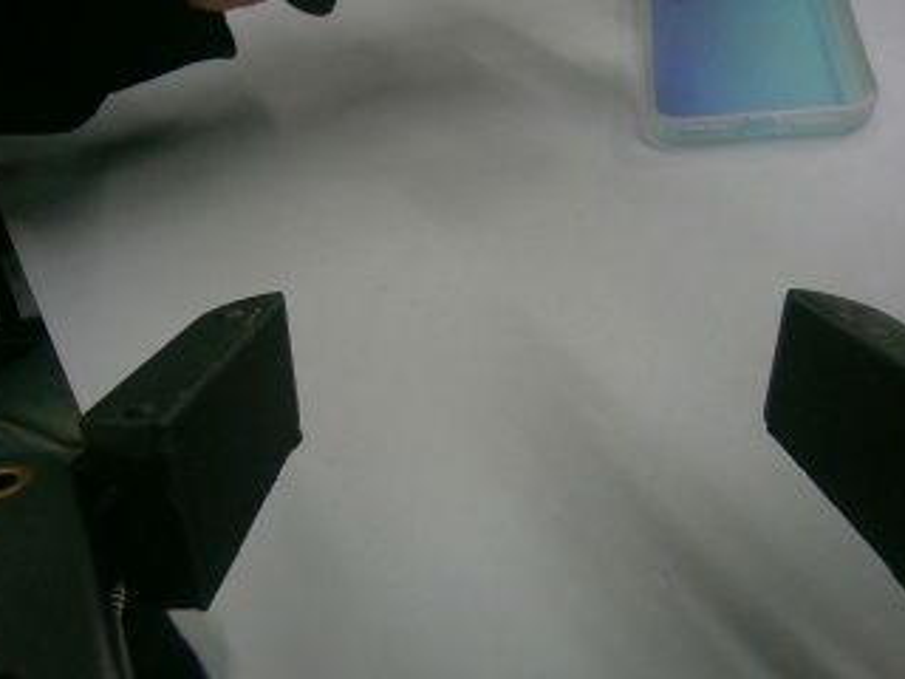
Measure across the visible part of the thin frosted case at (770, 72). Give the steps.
True span ~ 7.6 cm
Endpoints: (649, 72), (869, 72)
Apparent span = 869 - 649 = 220 px
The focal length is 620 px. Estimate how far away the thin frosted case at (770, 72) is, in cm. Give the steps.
Depth = focal length * true span / apparent span = 620 * 7.6 / 220 = 21.4 cm
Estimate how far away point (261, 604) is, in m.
0.16
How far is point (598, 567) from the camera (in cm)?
14.5
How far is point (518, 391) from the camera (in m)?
0.17
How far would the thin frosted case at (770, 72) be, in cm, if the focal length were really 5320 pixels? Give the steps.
Depth = focal length * true span / apparent span = 5320 * 7.6 / 220 = 183.8 cm
